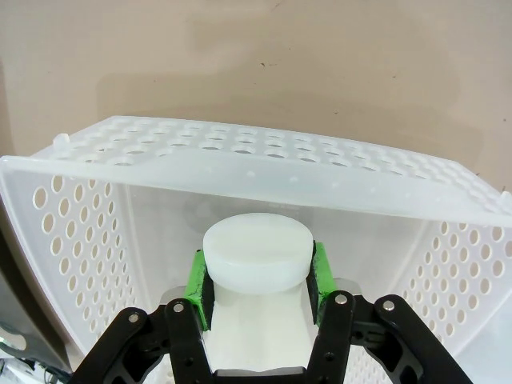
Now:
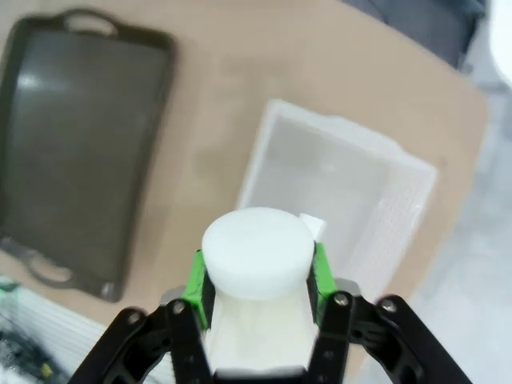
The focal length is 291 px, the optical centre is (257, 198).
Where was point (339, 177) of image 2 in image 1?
[308, 215]
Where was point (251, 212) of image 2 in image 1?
moved
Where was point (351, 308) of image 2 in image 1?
on the gripper
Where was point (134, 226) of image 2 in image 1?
[44, 303]
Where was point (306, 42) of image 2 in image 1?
out of view
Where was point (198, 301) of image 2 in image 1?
on the gripper
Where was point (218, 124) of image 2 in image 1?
hidden
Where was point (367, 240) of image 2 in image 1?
hidden
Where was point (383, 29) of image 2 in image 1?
out of view
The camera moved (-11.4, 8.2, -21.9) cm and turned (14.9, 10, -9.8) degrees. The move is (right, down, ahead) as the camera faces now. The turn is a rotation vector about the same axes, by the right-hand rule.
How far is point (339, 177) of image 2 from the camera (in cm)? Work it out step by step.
Match in image 1: (308, 215)
Lens distortion: small
Corrected for the turn = (308, 215) rotated by (-14.9, -10, 9.8) degrees = (248, 297)
Disparity in y = 297 - 177 = 120 px
Pixels from centre = 297 - 198 = 99 px
Depth = (focal length * move down - pixels from centre * move ahead) / disparity = (291 * 8.2 - 99 * (-21.9)) / 120 = (2386.2 - (-2168.1)) / 120 = 4554.3 / 120 = 38.0 cm
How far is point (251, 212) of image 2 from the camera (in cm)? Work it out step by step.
Match in image 1: it moved, so can't triangulate
Depth: about 14.0 cm
